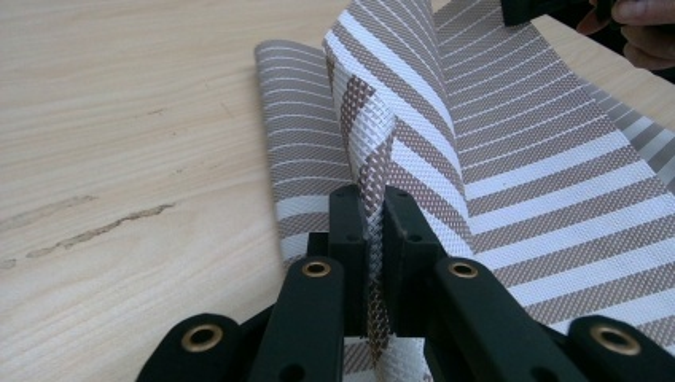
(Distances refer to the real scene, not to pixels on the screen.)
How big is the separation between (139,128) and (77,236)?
0.08 meters

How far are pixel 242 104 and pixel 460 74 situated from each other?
178 mm

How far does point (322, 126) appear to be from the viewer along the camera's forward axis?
0.797 ft

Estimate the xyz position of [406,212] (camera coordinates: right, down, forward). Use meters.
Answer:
(0.018, 0.006, 0.091)

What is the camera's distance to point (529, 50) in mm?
271

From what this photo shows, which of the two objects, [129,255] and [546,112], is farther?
[546,112]

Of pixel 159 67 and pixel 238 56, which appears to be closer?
pixel 159 67

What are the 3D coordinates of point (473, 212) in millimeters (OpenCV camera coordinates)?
(79, 12, 202)

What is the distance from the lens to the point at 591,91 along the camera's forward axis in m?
0.39

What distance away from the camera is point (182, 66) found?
0.28 metres

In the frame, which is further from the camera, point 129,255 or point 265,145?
point 265,145

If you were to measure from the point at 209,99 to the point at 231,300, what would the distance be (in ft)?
0.52

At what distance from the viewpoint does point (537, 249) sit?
7.46 inches

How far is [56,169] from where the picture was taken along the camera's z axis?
0.640ft

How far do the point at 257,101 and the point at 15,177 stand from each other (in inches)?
5.95

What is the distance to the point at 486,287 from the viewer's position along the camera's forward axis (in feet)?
0.21

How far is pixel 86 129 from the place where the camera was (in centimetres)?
21.7
